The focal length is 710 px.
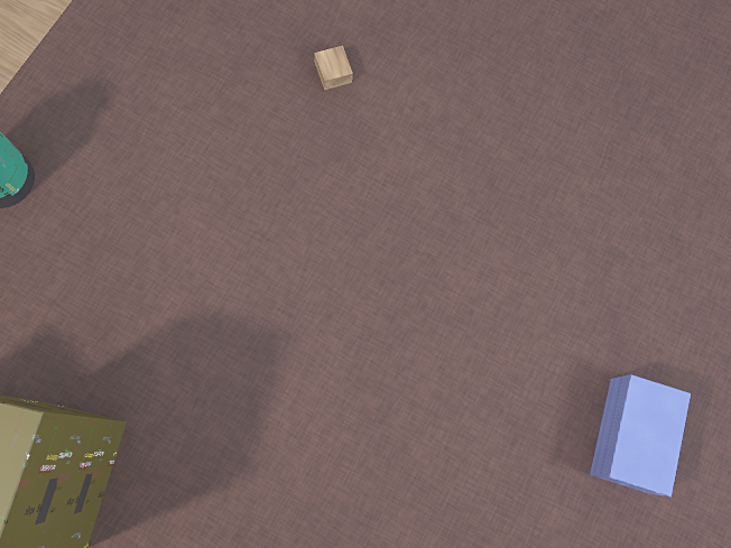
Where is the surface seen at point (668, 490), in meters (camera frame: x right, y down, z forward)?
(0.224, 0.160, 0.519)

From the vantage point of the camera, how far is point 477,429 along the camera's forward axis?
22.03 inches

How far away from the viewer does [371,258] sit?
58.7cm

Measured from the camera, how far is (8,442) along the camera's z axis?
14.76 inches

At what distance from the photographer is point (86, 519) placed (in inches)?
19.82

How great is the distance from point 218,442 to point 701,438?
1.266 feet

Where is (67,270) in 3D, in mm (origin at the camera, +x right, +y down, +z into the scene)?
(-239, -3, 569)

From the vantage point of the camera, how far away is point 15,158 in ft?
1.797

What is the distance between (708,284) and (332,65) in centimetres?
37.2

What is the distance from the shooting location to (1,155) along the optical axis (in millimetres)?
525

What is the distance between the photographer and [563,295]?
590 millimetres

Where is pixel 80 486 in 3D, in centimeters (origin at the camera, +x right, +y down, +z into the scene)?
(-19.0, 14.2, 47.1)

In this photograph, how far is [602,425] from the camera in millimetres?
562

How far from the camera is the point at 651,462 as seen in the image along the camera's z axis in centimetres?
52.3
